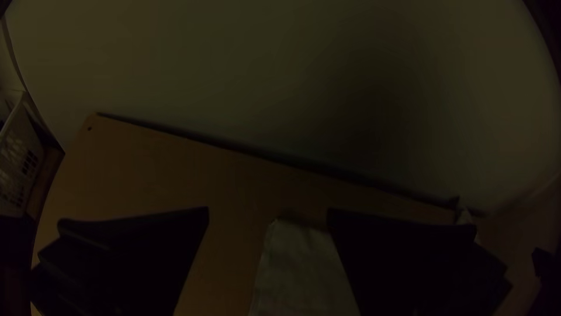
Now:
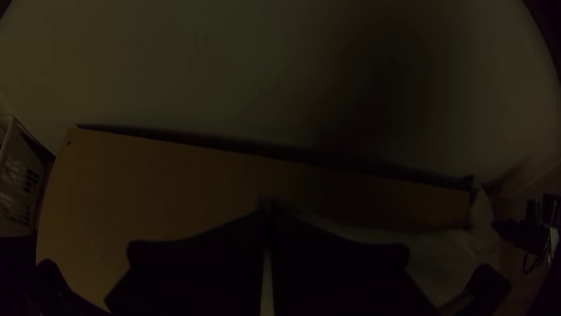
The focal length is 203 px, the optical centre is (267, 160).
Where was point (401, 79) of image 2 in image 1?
[396, 108]
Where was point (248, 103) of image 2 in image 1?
[276, 116]
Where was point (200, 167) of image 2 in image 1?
[225, 166]
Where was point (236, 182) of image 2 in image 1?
[256, 181]
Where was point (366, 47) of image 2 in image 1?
[373, 83]
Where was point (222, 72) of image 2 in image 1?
[262, 88]
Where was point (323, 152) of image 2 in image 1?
[327, 164]
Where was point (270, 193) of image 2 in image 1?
[284, 194]
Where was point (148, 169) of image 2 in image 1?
[175, 163]
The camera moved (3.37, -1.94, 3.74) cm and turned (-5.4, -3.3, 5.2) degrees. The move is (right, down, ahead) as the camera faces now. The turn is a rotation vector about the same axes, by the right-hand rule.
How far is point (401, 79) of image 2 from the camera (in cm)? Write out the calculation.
In image 1: (396, 108)
Lens distortion: too large to triangulate
Estimated depth ≈ 12.7 cm
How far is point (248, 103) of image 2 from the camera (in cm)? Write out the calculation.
In image 1: (276, 116)
Lens distortion: small
Without the rotation = (276, 116) rotated by (5.4, 3.3, -5.2) degrees = (283, 94)
Disparity in x = 283 − 248 = 35 px
Pixels from centre = 283 − 267 = 16 px
Depth = (focal length × move right − pixels from centre × move ahead) ÷ disparity = (203 × 3.37 − 16 × 3.74) ÷ 35 = (684.11 − 59.84) ÷ 35 = 624.27 ÷ 35 = 17.8 cm
